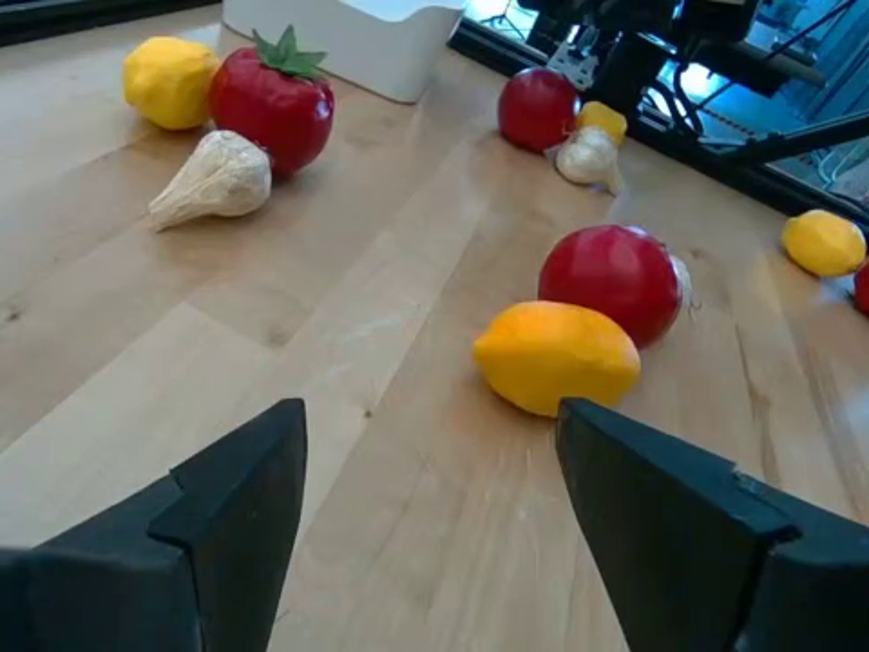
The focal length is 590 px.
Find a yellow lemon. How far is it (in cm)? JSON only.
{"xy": [556, 352], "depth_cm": 24.1}
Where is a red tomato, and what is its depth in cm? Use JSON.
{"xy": [540, 93], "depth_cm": 48.2}
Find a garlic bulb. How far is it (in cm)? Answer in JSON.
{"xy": [221, 183], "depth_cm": 27.6}
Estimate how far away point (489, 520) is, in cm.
22.1
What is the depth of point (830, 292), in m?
0.501
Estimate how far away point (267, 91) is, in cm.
30.1
